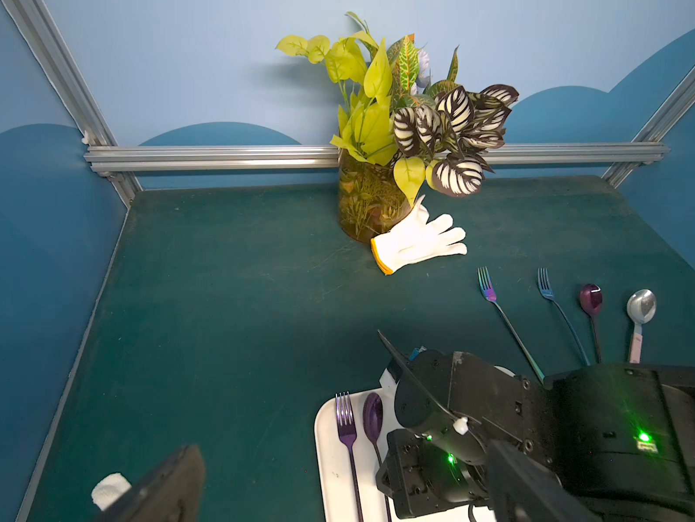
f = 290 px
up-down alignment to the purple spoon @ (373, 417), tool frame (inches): down 9.1
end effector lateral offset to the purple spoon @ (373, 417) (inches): right 1.5
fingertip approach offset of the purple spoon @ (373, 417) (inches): 7.9
